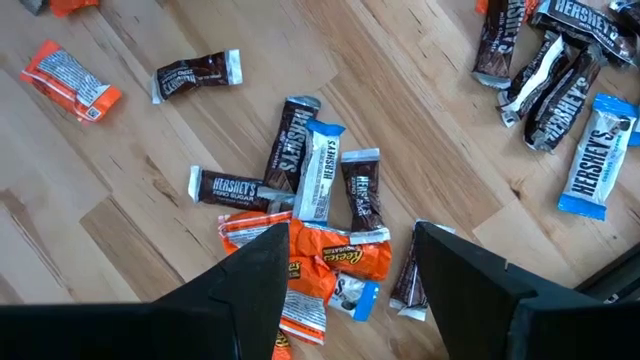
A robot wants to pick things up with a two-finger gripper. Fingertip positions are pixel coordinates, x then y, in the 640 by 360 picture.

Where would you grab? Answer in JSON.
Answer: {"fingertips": [[190, 48], [202, 103]]}

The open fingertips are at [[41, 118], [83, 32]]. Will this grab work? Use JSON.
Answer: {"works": true}

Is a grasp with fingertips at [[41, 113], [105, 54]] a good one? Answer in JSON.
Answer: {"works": true}

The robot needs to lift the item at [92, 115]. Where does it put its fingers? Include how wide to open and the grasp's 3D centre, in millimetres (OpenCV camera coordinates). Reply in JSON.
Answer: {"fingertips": [[56, 114], [91, 54]], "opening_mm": 61, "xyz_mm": [-217, -83, 276]}

